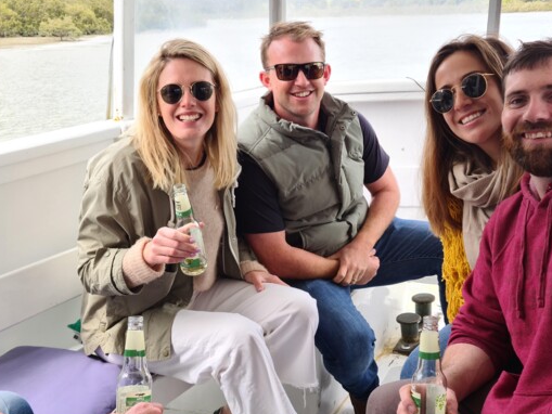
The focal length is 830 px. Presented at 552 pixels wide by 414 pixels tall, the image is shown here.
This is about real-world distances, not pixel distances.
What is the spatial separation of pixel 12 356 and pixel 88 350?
0.88 feet

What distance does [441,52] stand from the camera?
2.51m

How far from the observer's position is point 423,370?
79.5 inches

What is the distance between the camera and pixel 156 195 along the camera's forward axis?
2.66m

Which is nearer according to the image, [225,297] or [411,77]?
[225,297]

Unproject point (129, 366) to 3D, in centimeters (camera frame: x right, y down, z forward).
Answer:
(-41, 45, 231)

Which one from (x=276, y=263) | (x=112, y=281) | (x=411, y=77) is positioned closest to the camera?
(x=112, y=281)

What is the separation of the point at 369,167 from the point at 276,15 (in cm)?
161

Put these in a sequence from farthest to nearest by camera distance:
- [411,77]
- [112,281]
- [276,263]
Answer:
[411,77] → [276,263] → [112,281]

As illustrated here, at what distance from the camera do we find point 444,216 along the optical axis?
8.54 feet

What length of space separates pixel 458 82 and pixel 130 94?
161 centimetres

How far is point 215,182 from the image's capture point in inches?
112

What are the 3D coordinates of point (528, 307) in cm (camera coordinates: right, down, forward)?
(60, 24, 194)

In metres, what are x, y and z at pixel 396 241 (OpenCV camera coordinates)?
(0.52, 0.15, 3.56)

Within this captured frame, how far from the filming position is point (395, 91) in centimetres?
460

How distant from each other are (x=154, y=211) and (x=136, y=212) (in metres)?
0.07

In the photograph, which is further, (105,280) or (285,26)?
(285,26)

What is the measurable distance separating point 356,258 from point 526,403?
4.79ft

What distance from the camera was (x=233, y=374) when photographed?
2530 mm

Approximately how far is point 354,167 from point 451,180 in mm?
879

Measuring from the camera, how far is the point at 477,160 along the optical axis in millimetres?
2527

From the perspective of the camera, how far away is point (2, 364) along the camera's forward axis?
266 centimetres

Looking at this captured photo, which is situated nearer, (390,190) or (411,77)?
(390,190)
